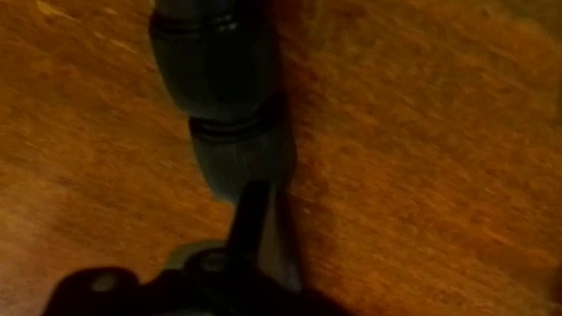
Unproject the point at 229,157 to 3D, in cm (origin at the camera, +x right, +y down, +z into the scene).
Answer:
(-1.5, 0.0, 18.6)

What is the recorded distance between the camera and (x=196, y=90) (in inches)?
6.69

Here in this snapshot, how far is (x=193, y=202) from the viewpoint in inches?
9.91

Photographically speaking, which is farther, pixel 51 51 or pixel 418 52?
pixel 51 51

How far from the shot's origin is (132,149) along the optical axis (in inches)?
9.46

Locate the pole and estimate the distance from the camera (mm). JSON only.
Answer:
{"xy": [215, 56], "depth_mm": 163}

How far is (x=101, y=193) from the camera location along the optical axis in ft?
0.866

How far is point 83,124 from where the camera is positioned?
0.782ft

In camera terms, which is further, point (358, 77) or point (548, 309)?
point (548, 309)

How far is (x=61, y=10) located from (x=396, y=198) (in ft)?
0.427

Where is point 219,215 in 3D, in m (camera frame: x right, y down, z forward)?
(-0.025, 0.023, 0.253)

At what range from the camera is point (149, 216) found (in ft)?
0.872

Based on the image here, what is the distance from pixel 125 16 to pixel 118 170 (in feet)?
0.243

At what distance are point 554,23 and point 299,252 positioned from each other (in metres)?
0.137

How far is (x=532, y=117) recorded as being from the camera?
181 mm

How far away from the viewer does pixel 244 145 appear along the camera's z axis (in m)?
0.183

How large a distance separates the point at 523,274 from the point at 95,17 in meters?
0.177

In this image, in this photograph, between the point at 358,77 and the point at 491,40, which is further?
the point at 358,77
